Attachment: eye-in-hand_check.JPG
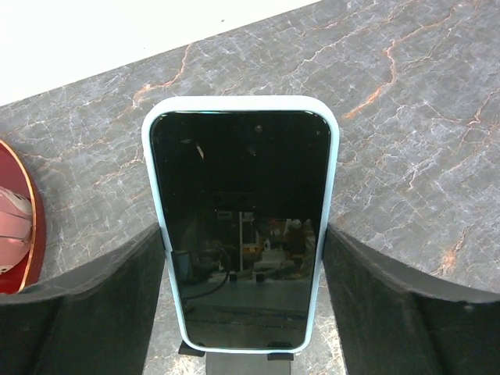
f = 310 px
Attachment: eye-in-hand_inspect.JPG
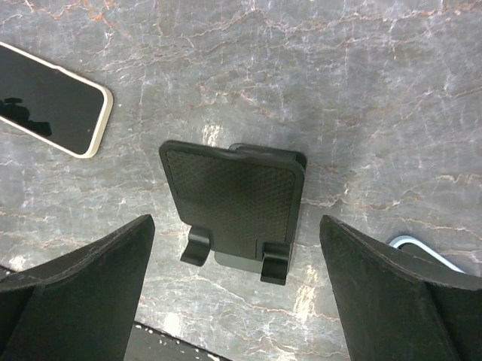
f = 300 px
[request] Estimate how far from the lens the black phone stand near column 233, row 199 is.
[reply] Estimated at 14.7 centimetres.
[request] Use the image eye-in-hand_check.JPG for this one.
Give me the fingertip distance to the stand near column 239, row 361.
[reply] Looks like 16.4 centimetres.
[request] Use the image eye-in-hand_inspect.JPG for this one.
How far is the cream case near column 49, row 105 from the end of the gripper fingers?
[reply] 26.1 centimetres.
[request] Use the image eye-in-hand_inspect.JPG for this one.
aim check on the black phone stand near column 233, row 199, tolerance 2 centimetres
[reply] yes
